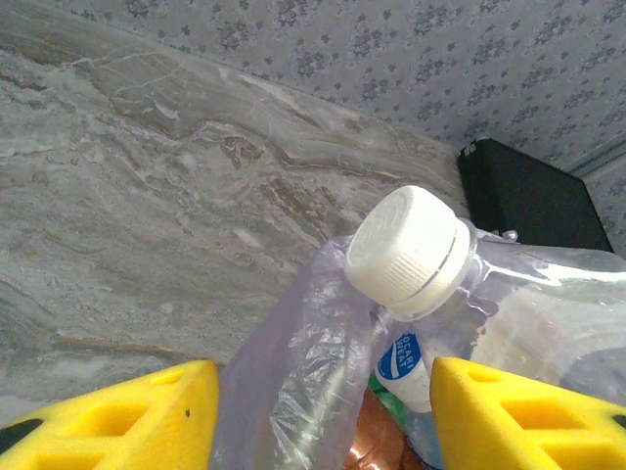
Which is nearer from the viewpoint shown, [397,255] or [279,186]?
[397,255]

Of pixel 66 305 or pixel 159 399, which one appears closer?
pixel 159 399

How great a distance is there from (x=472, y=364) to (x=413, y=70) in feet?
1.931

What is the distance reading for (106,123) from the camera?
406 millimetres

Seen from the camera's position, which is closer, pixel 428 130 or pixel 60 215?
pixel 60 215

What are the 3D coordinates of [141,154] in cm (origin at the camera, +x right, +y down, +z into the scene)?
(-19.0, -8.7, 41.0)

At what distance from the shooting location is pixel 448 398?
0.080 metres

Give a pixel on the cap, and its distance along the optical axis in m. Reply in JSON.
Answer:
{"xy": [411, 250], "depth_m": 0.127}

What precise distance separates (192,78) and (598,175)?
829 mm

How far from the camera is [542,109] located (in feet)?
2.242

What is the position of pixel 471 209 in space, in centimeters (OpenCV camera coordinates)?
(25.6, -4.4, 63.6)

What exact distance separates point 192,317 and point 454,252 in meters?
0.293

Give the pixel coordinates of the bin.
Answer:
(293, 362)

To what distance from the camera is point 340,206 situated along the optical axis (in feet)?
1.690

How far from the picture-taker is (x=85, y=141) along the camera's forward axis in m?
0.387

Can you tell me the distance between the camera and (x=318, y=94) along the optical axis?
1.976 feet

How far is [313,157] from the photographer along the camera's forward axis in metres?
0.531

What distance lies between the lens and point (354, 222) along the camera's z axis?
0.514 m

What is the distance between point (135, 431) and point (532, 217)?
66.9 centimetres
